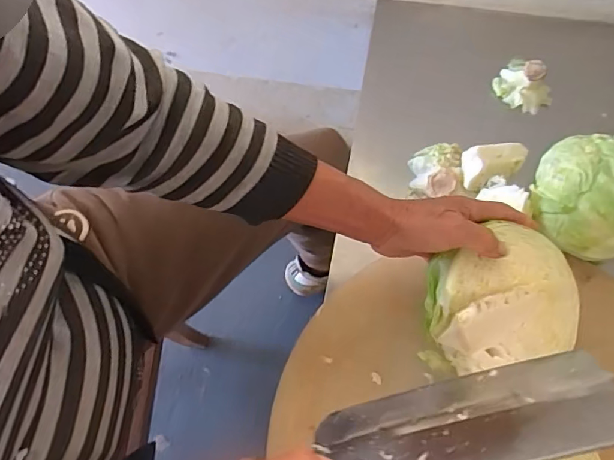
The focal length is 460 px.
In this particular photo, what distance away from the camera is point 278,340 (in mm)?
930

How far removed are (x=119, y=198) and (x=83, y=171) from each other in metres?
0.164

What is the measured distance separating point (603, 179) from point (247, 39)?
23.11 inches

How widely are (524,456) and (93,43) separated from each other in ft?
1.081

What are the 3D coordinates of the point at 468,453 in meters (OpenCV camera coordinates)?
(0.098, 0.135, 0.275)

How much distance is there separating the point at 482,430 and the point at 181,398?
72.8 centimetres

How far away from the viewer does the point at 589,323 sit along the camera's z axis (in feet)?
1.493

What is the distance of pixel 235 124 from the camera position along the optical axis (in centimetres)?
32.7

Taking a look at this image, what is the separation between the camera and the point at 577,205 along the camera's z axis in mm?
436

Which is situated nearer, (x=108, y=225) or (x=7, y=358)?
(x=7, y=358)

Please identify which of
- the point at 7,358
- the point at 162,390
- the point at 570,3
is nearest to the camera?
the point at 7,358

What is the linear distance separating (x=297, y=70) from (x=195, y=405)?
655 mm

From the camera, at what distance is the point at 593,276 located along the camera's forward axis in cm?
47.3

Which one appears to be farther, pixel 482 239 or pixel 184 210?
pixel 184 210

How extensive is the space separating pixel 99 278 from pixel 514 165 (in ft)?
1.476

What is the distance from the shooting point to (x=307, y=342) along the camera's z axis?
1.494 ft

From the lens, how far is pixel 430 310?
0.396 meters

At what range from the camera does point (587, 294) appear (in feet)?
1.532

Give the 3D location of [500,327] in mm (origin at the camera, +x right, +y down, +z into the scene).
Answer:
(161, 81, 380)

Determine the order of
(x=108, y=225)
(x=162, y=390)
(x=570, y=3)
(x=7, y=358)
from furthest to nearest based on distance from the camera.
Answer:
1. (x=162, y=390)
2. (x=570, y=3)
3. (x=108, y=225)
4. (x=7, y=358)

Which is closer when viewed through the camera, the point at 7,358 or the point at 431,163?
the point at 7,358

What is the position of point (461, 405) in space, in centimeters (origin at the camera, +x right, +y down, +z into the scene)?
(10.7, 12.2, 31.7)

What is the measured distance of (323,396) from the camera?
0.434 metres
